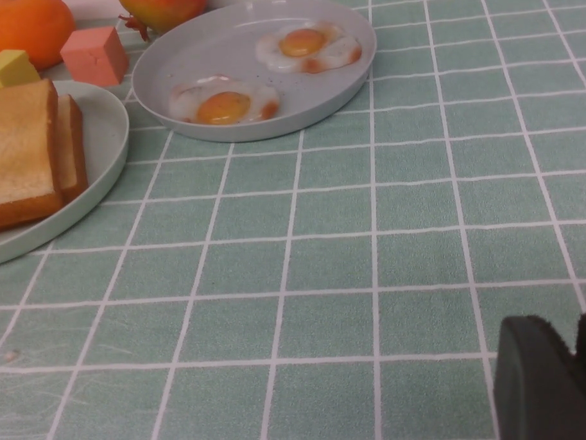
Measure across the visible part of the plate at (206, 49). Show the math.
Real span: about 18.4 cm
Edge pixels: (133, 89), (374, 52)
Apparent span = sqrt((374 - 133)^2 + (89 - 52)^2) = 244 px
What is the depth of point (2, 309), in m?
0.319
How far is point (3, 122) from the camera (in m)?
0.370
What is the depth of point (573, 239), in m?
0.300
